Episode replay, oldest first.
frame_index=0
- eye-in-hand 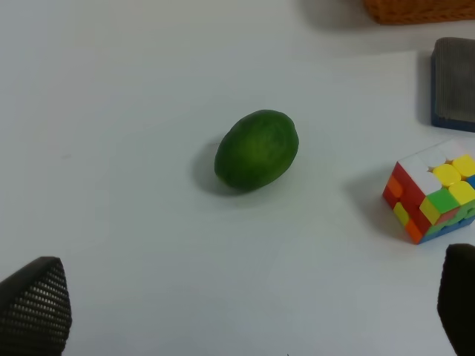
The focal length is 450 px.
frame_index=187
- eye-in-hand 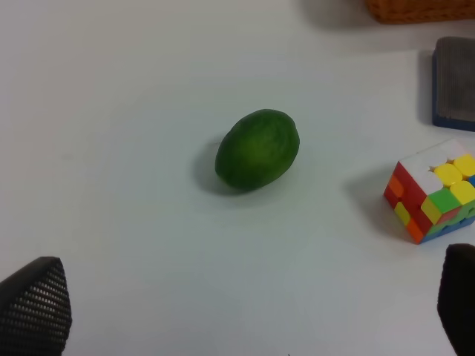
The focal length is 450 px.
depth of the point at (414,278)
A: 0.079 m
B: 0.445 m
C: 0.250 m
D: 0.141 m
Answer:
C
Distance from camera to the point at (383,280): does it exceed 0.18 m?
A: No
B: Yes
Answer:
B
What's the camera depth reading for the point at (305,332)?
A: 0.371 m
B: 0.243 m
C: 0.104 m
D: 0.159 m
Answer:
B
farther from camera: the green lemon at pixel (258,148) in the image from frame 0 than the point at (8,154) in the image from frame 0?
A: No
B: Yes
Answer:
A
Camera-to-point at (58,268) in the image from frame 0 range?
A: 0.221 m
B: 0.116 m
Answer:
B
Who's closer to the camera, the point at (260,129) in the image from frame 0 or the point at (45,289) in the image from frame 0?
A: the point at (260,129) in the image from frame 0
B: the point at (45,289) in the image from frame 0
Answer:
B
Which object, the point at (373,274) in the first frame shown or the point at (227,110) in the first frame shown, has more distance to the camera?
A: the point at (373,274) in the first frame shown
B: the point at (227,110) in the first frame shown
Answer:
B
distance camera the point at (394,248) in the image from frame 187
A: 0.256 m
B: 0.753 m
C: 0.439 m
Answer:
A
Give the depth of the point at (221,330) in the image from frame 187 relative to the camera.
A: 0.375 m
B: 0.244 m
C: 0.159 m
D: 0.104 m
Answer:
B
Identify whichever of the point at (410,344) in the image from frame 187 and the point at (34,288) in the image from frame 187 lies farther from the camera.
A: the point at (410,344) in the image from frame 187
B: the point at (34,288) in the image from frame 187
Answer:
A
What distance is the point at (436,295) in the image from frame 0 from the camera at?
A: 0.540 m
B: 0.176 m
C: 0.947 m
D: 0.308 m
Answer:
D
